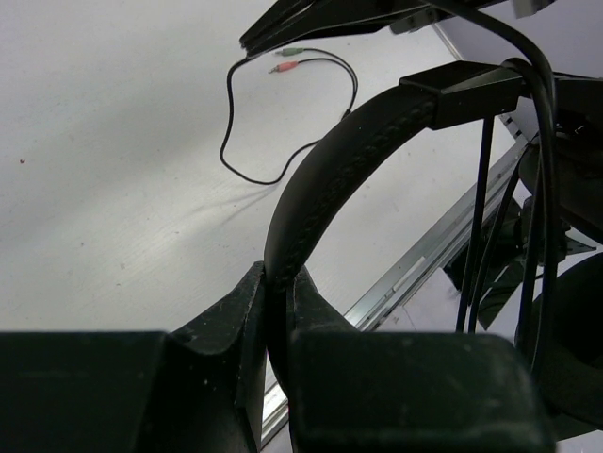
Can you tell how far point (257, 376) is from the camera?
1. 4 centimetres 2. 14 centimetres 3. 6 centimetres 4. 9 centimetres
-> 4
What's the range from the camera to the table at (113, 207)?
1. 4 centimetres 2. 40 centimetres 3. 19 centimetres 4. 9 centimetres
-> 2
How far back from the lens is the headband at (330, 170)?
1. 10 centimetres 2. 102 centimetres 3. 48 centimetres 4. 22 centimetres
-> 1
